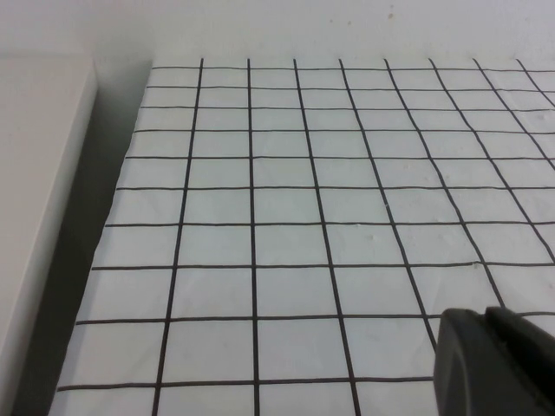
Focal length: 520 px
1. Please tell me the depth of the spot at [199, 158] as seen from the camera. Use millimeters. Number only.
433
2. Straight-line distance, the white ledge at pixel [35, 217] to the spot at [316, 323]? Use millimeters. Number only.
216
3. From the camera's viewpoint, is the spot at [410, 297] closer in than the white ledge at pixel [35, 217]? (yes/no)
Yes
